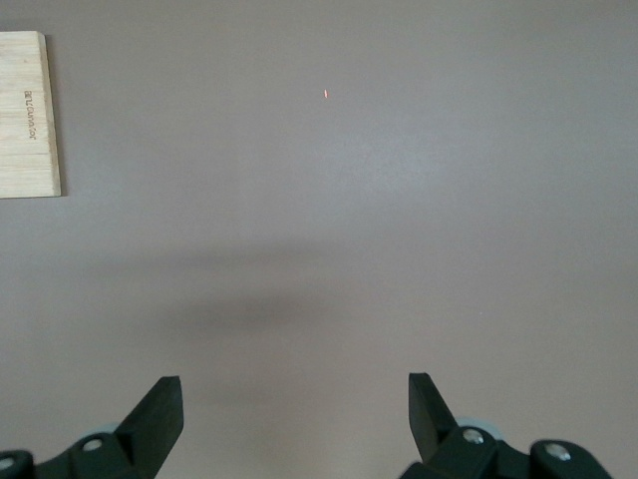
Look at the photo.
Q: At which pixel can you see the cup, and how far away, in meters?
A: I can't tell, because I don't see any cup.
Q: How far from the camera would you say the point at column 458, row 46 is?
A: 0.559m
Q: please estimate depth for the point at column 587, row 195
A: 0.581m
